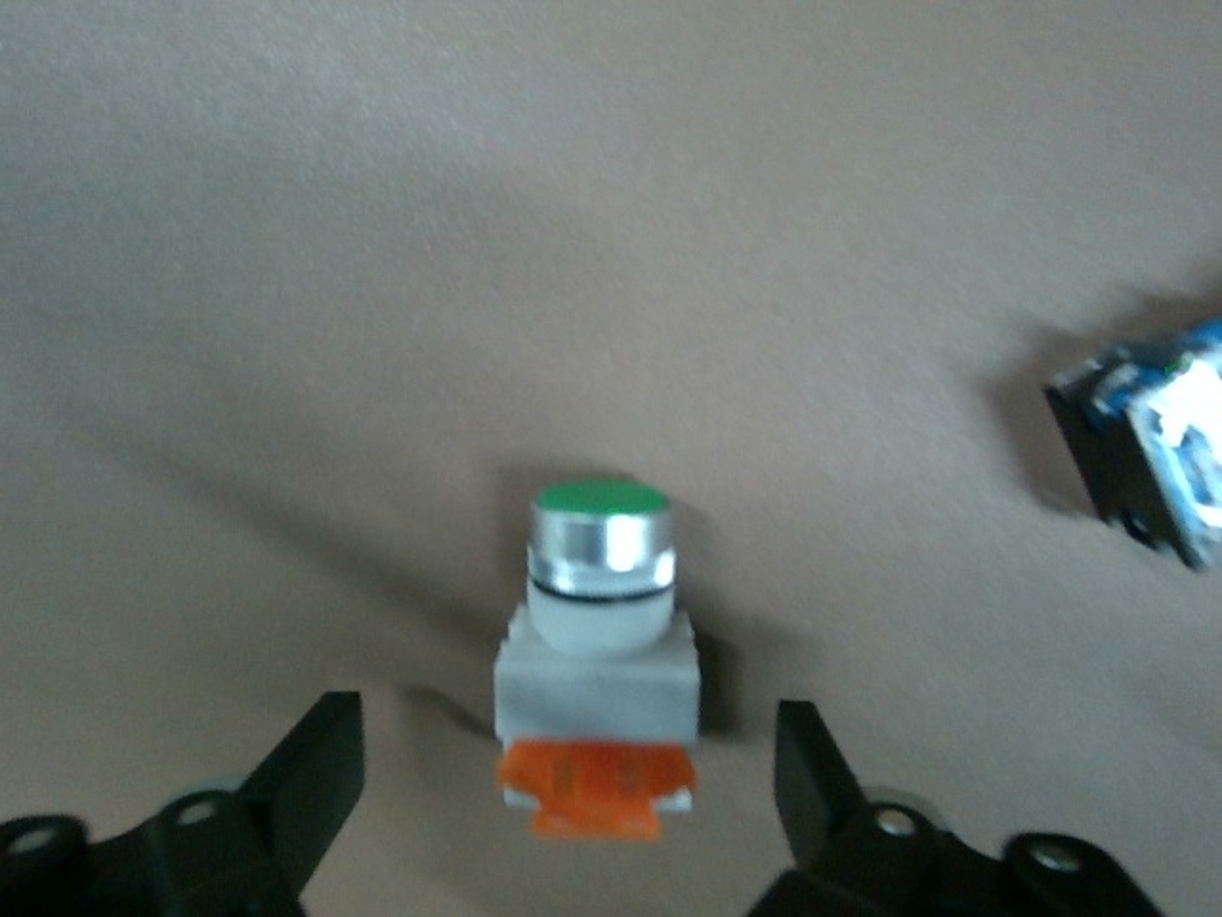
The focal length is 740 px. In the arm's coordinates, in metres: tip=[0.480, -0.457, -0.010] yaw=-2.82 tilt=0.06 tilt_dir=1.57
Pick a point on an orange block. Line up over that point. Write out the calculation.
Orange block: pixel (594, 660)
Spot straight below the gripper: (570, 746)
Error right in the image ≈ 0.008 m
Error up in the image ≈ 0.033 m
Image right, in the arm's axes = (cos(yaw), sin(yaw)) = (cos(-2.82), sin(-2.82)) = (-0.949, -0.316)
Image up, in the arm's axes = (-sin(yaw), cos(yaw)) = (0.316, -0.949)
Move = error right × image right + error up × image up = 0.008 × (-0.949, -0.316) + 0.033 × (0.316, -0.949) = (0.003, -0.034) m
Target = tip + move = (0.480, -0.457) + (0.003, -0.034) = (0.483, -0.491) m
Length of the move = √(0.003² + (-0.034)²) = 0.034 m
Already lined up (within 0.02 m)? 0.034 ≥ 0.02, so no
